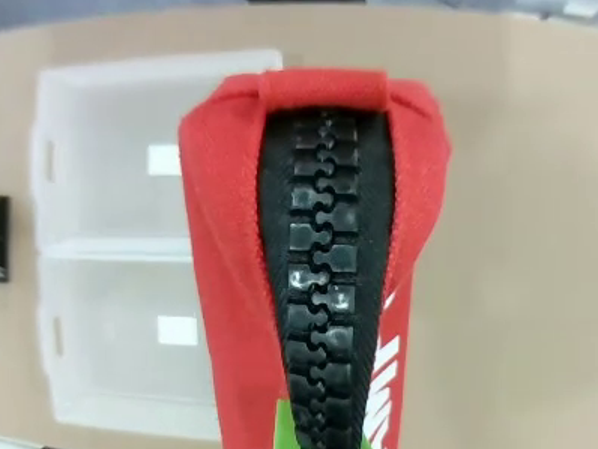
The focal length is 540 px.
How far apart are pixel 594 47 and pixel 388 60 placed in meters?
0.252

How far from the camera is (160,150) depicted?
0.639 metres

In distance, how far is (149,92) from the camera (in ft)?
2.082

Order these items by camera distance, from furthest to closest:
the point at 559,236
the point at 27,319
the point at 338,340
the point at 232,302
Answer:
the point at 27,319 > the point at 559,236 > the point at 232,302 > the point at 338,340

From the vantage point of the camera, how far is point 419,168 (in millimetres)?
112

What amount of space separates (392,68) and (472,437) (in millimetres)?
455

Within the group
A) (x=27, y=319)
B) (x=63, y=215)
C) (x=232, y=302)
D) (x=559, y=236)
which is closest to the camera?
(x=232, y=302)

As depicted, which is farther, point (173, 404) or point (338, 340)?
point (173, 404)

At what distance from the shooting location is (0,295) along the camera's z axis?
688 mm

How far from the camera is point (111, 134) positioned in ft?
2.115

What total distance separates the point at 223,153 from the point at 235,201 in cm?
1.1

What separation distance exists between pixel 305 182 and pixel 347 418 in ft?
0.151

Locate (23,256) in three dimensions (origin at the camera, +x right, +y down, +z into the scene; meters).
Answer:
(-0.375, 0.036, 0.678)

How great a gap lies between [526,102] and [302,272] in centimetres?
56.8

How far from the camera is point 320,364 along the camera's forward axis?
0.100m

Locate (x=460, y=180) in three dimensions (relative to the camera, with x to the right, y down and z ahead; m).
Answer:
(0.182, -0.051, 0.599)

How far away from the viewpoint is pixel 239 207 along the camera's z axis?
10.4 cm

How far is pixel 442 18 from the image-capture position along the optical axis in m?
0.585

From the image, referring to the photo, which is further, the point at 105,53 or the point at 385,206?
the point at 105,53

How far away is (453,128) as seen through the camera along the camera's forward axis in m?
0.595

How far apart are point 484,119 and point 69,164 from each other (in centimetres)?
49.9

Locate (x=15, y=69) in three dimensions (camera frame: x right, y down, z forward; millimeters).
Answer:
(-385, -218, 659)

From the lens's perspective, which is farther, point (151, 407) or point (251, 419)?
point (151, 407)
